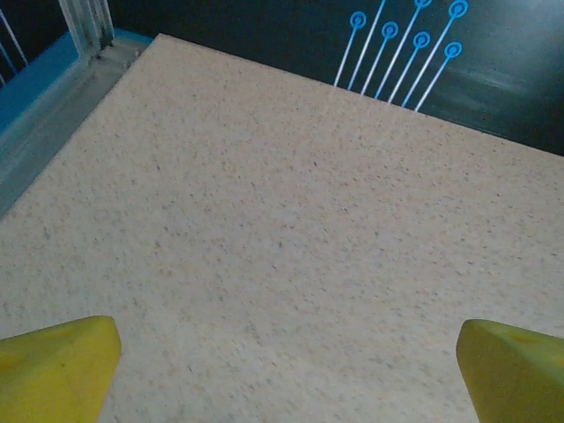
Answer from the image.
deeper of the spot at pixel [28, 110] and the spot at pixel [250, 293]:
spot at pixel [28, 110]
camera depth of the spot at pixel [137, 197] (centimeters):
30.6
farther object (the spot at pixel [109, 372] | the spot at pixel [105, 18]):
spot at pixel [105, 18]
estimated depth of the spot at pixel [82, 205] (centimeters):
29.3
the spot at pixel [534, 191] camera distance (centimeters):
40.0
estimated 3D distance, the spot at pixel [109, 372] to the spot at pixel [82, 205] (centimeters):
24.4
the spot at pixel [534, 191] ↔ the spot at pixel [28, 110] distance (centimeters):
57.7
